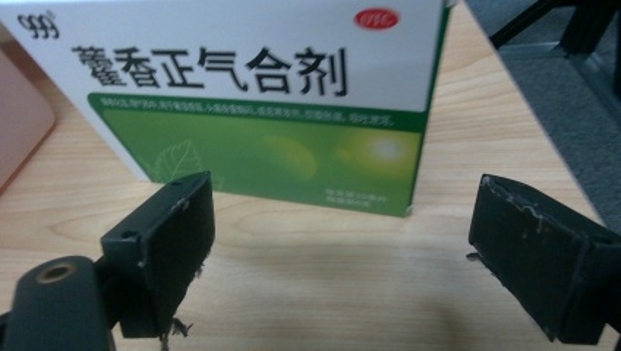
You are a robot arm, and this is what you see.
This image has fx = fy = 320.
- What's the as-the-crow-flies distance from point <318, 322> to point <489, 155> (metres)? Digits only.
= 0.111
- depth of point <489, 155>
I need it in metres. Digits only.
= 0.152
- what's the gap in depth from point <19, 117> to point <602, 108>
I need it in metres. Digits only.
= 0.673
- In this picture, how far from the camera is point <84, 214> (metres)? Digits only.
= 0.161
- I want to know how far point <590, 139> is from point <602, 108>. I need it in metres. Digits only.
= 0.132
